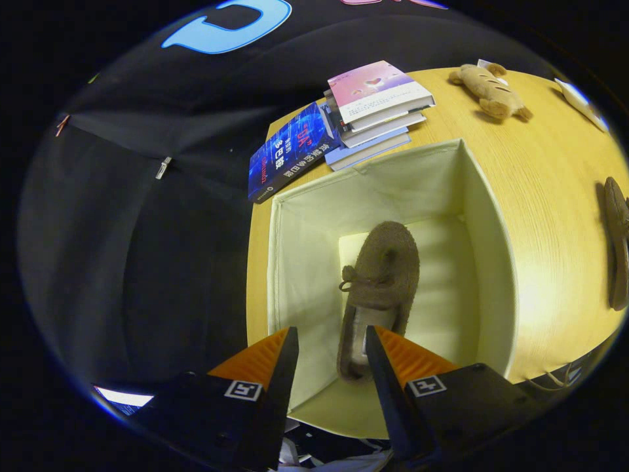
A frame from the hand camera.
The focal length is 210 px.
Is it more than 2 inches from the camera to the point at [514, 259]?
Yes.
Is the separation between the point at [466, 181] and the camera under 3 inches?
No.
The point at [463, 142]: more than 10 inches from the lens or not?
No.
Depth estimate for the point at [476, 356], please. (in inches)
7
